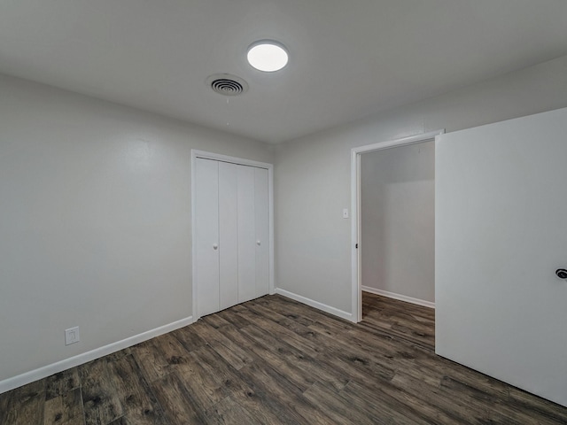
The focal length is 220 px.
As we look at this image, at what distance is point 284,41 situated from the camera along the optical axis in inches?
55.7

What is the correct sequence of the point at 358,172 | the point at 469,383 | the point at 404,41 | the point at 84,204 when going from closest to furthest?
1. the point at 404,41
2. the point at 469,383
3. the point at 84,204
4. the point at 358,172

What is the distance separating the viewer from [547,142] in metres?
1.52

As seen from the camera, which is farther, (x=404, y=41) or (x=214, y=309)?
(x=214, y=309)

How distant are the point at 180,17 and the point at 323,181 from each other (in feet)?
7.15

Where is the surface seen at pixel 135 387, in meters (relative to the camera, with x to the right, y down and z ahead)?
(-1.13, 1.34, 1.72)

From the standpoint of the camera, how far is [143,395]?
5.38 feet

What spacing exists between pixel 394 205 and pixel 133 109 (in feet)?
11.8

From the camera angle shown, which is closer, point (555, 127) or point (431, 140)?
point (555, 127)

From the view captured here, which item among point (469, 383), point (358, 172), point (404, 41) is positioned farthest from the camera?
point (358, 172)

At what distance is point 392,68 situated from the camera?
1.70m

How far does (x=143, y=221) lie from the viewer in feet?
7.72

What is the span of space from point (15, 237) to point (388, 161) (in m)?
4.27

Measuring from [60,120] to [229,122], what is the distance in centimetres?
150

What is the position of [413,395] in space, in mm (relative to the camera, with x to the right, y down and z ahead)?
(928, 1307, 1607)

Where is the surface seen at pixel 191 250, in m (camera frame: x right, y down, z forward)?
(-1.11, 0.46, 2.72)

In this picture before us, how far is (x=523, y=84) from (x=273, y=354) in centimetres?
303

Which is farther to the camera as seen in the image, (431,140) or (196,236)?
(196,236)

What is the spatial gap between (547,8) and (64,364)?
410 cm

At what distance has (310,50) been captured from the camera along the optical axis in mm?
1494

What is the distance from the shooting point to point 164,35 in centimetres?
136

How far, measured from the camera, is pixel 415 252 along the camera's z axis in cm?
328

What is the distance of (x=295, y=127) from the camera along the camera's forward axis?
9.54 feet
